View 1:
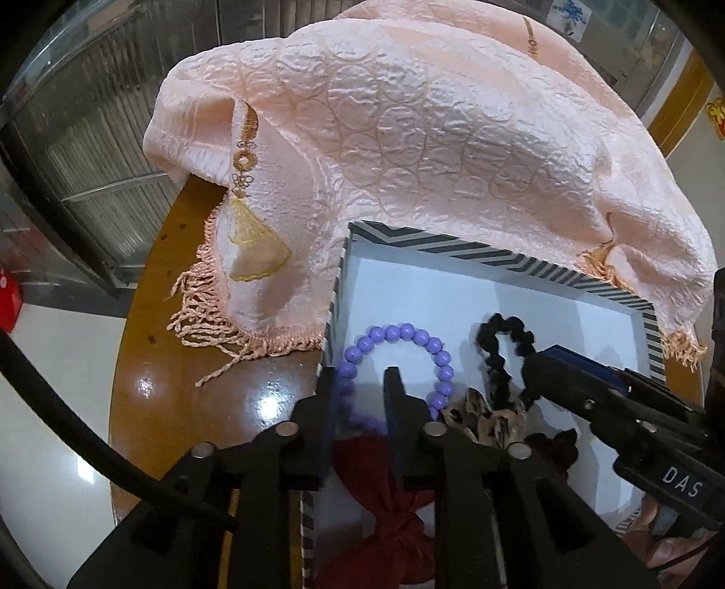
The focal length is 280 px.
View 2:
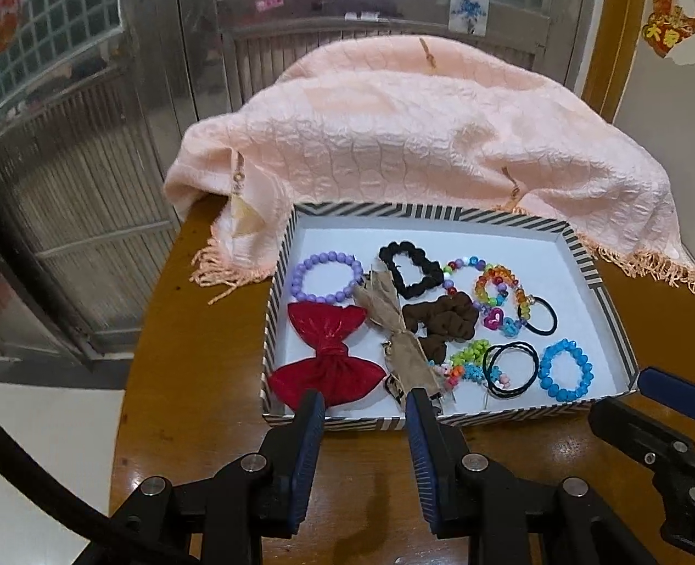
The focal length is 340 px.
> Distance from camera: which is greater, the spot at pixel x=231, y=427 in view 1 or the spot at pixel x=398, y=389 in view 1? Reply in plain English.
Probably the spot at pixel x=231, y=427 in view 1.
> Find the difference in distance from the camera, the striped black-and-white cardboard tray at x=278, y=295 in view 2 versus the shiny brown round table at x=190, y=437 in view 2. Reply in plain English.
Just about 5.5 cm.
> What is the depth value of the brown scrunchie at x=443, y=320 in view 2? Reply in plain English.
27.1 cm or so.
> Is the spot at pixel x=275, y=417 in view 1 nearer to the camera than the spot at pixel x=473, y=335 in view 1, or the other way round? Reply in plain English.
The spot at pixel x=275, y=417 in view 1 is closer.
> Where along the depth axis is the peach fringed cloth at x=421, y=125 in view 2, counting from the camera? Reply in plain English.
Depth: 34.9 cm.
